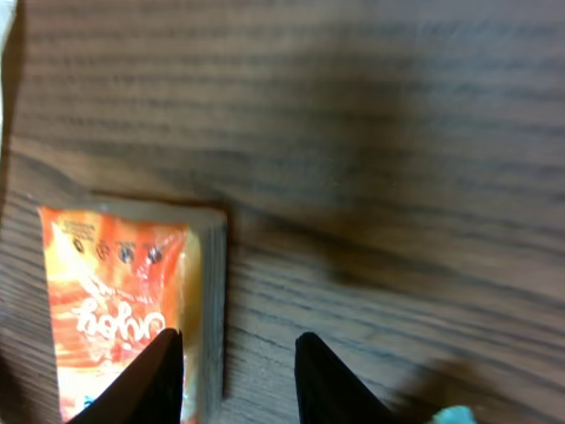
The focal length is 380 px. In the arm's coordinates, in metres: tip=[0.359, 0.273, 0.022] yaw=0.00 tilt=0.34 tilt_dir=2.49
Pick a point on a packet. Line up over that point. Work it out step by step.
Packet: at (134, 252)
Spot straight below the gripper: (266, 301)
Gap right in the image ≈ -0.033 m
Gap up in the image ≈ 0.020 m
Image right, in the arm's axes = (cos(yaw), sin(yaw)) = (cos(0.00), sin(0.00)) = (1.000, 0.000)
Image up, in the arm's axes = (-sin(yaw), cos(yaw)) = (0.000, 1.000)
Move = gap right * image right + gap up * image up = -0.033 * (1.000, 0.000) + 0.020 * (0.000, 1.000) = (-0.033, 0.020) m
Goal = tip + move = (0.359, 0.273) + (-0.033, 0.020) = (0.326, 0.293) m
Length of the move = sqrt((-0.033)^2 + 0.020^2) = 0.039 m
Already lined up (within 0.02 m)? 0.039 >= 0.02, so no
